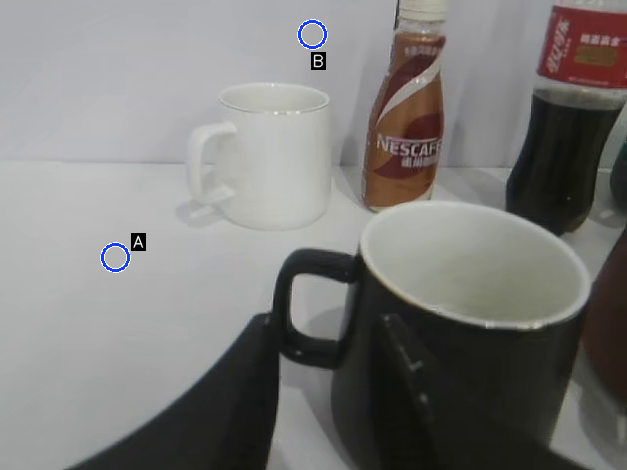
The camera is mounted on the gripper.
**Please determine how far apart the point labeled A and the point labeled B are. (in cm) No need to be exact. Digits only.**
24

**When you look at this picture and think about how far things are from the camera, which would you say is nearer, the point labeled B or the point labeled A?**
point labeled A

